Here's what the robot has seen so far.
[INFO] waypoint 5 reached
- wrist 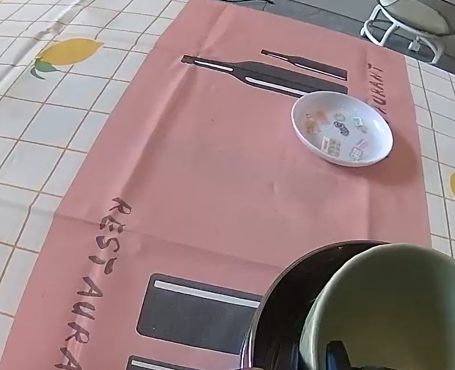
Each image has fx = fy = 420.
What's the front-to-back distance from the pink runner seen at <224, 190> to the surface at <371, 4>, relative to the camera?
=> About 40.8 inches further away.
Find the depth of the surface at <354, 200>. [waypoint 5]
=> Roughly 13.1 inches.
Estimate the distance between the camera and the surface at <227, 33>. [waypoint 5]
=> Looks like 18.4 inches.
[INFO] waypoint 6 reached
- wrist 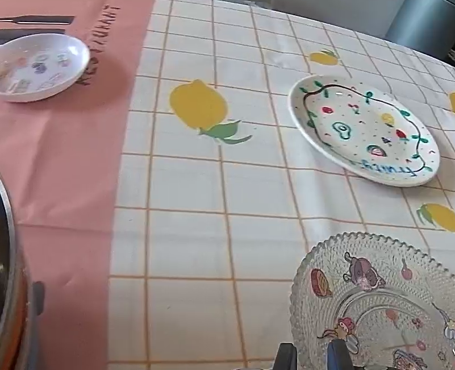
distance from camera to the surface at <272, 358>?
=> 7.9 inches.
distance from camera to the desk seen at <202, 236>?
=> It's roughly 9.7 inches from the lens.
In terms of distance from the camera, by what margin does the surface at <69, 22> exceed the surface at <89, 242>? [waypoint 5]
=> Approximately 6.8 inches.
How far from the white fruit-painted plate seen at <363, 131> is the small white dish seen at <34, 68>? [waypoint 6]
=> That's roughly 11.3 inches.
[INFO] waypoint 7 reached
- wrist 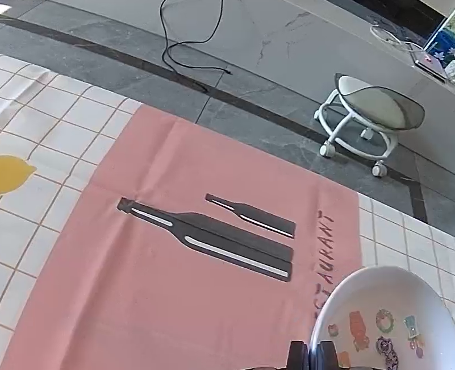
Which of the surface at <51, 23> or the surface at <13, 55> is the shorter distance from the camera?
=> I'd say the surface at <13, 55>.
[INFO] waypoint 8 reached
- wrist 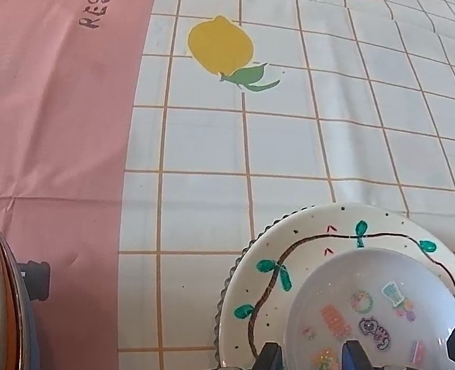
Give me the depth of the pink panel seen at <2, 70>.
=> Looks like 10.0 inches.
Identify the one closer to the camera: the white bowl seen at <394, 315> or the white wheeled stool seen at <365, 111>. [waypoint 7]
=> I'd say the white bowl.
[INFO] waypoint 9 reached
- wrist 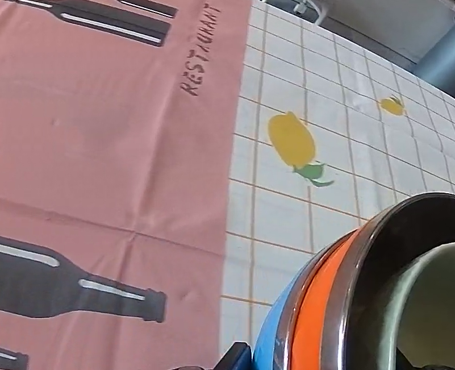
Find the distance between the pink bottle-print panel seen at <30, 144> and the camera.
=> Its depth is about 10.7 inches.
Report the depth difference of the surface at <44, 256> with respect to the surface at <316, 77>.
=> -8.3 inches, approximately.
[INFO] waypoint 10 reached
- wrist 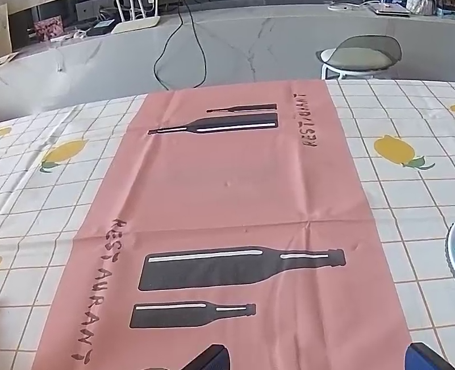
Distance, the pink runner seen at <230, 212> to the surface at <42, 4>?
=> I get 73.5 inches.
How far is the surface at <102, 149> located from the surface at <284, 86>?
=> Estimated: 11.4 inches.
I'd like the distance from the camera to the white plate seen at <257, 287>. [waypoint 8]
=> 7.2 inches.
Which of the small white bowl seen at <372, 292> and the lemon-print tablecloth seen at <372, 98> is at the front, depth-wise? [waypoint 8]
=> I'd say the small white bowl.
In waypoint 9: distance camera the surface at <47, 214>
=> 9.8 inches.
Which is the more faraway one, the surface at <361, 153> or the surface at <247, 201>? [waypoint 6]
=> The surface at <361, 153> is the more distant one.
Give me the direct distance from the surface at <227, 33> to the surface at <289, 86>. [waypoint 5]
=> Looks like 4.4 inches.
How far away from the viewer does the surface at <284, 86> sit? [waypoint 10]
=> 25.6 inches, roughly.
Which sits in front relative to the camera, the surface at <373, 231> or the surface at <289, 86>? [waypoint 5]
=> The surface at <373, 231> is closer.
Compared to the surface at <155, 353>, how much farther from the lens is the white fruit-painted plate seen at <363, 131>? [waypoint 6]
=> That's about 6.3 inches.
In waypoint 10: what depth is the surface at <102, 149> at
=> About 21.7 inches.
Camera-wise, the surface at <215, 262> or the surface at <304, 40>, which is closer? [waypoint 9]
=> The surface at <215, 262>, I think.
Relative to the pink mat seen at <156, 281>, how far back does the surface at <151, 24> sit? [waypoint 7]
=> Close to 42.8 inches.
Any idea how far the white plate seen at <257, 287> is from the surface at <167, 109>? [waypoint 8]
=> The distance is about 4.9 inches.
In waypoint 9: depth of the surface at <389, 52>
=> The camera is 59.5 inches from the surface at <389, 52>.
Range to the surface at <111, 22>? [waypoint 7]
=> Depth: 56.1 inches.
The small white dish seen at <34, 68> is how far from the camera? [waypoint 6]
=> Maybe 12.7 inches.
